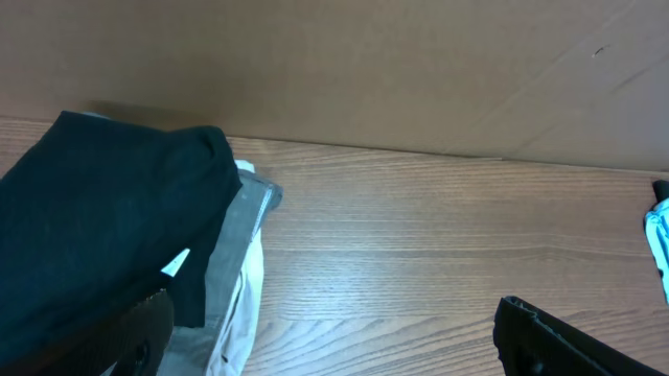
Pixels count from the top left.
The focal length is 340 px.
fingertip-to-black cloth at x=119, y=189 lateral offset: Left by 19 centimetres
camera-to-black cloth at x=119, y=189 distance: 29 centimetres
